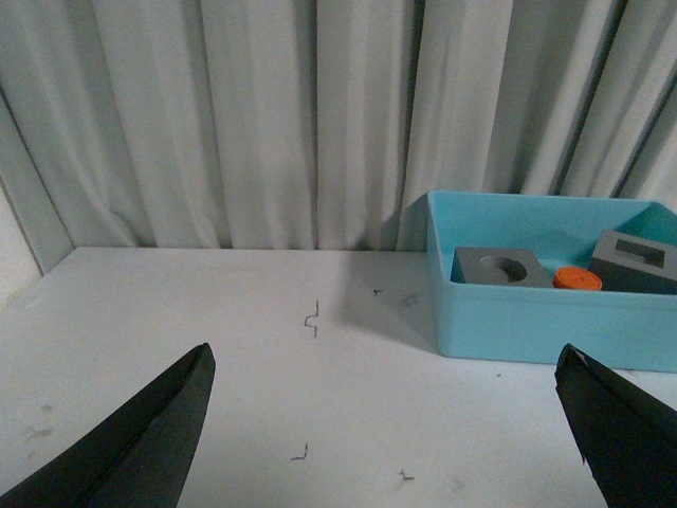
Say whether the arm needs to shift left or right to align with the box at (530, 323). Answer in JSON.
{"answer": "right"}
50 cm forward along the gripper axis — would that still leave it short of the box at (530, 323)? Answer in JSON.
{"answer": false}
